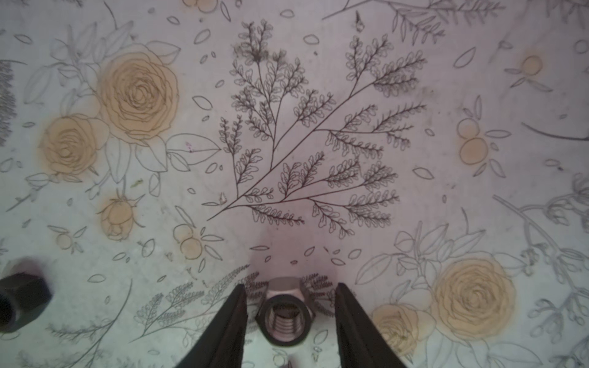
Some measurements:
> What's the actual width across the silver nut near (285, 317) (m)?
Something like 0.023 metres.
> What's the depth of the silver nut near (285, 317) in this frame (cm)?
Looks like 10.1 centimetres.
